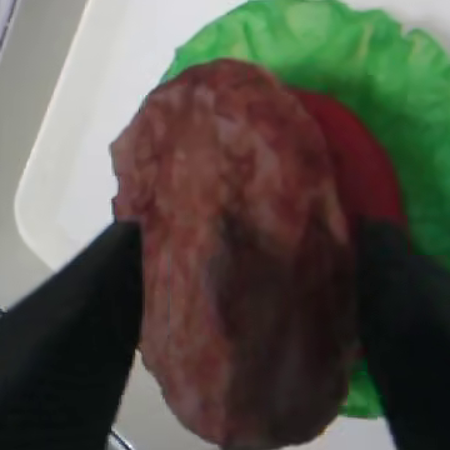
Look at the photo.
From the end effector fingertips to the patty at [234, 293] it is 1.3 cm.
